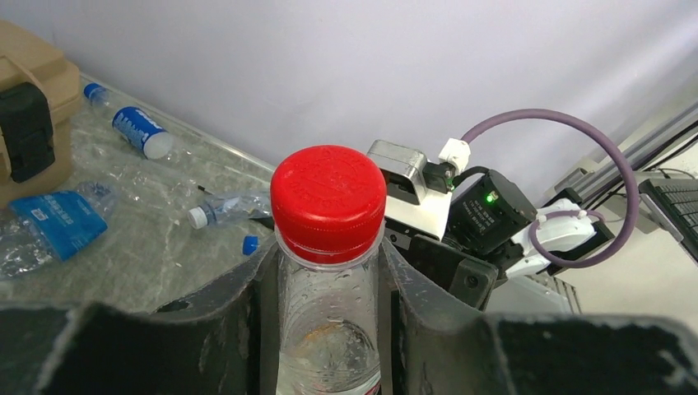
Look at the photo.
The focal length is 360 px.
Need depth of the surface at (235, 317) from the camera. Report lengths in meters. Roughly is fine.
0.08 metres.
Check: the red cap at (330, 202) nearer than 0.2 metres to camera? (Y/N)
Y.
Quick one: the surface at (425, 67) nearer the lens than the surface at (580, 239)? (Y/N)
N.
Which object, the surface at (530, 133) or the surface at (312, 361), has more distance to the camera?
The surface at (530, 133).
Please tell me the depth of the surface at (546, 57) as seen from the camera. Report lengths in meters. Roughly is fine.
0.55 metres.
